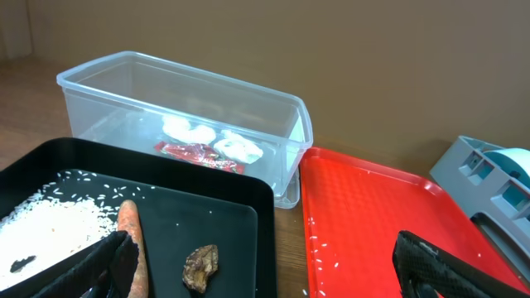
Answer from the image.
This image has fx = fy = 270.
Robot, is the black tray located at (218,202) under 41 centimetres from your finger tips?
[A] Yes
[B] No
=> [A]
Robot, is the red wrapper under 11 centimetres from your finger tips?
[A] Yes
[B] No
=> [B]
